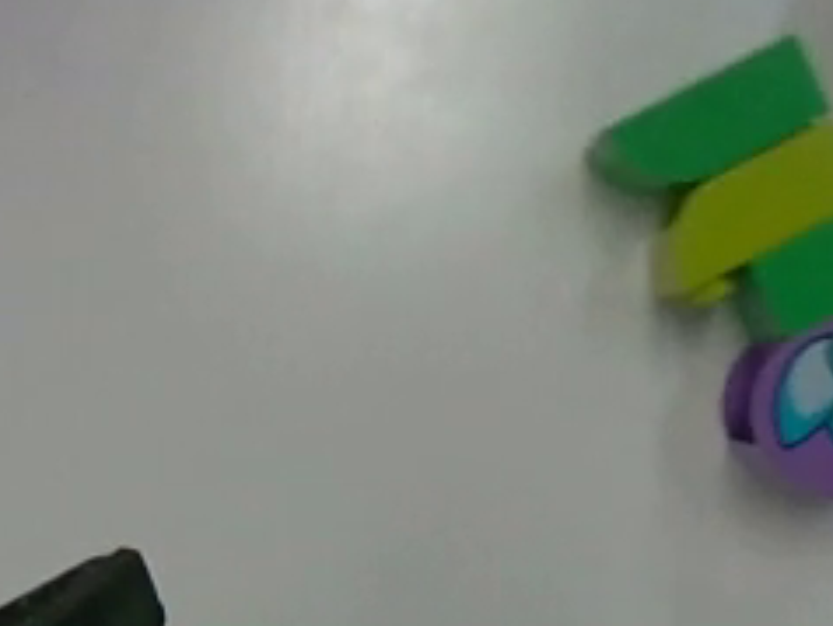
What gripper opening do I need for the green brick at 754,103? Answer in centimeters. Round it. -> Something like 2 cm.
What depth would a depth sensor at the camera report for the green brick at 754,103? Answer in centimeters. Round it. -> Looks like 29 cm.
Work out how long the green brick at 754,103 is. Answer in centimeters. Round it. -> Roughly 5 cm.
